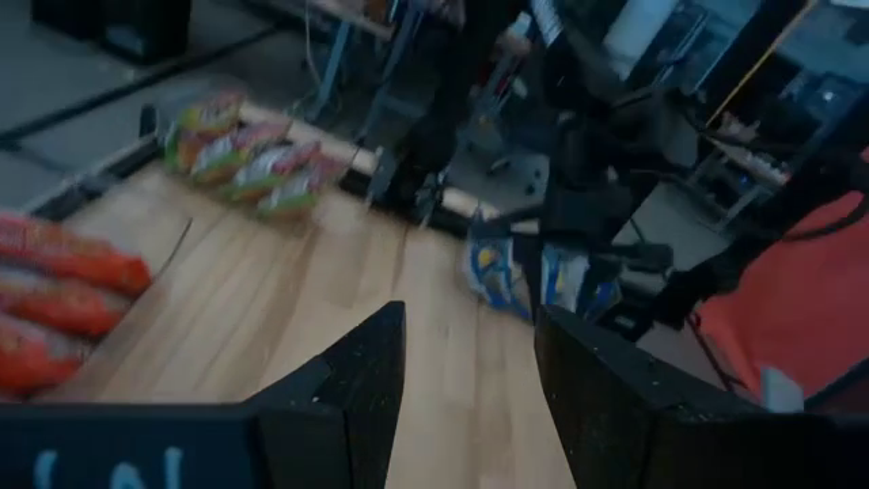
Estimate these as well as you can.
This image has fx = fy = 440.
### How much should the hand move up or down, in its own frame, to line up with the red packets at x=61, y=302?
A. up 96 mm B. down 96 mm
B. down 96 mm

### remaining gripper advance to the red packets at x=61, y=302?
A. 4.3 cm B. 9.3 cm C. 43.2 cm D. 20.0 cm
D. 20.0 cm

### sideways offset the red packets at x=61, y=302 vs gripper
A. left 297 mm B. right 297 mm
A. left 297 mm

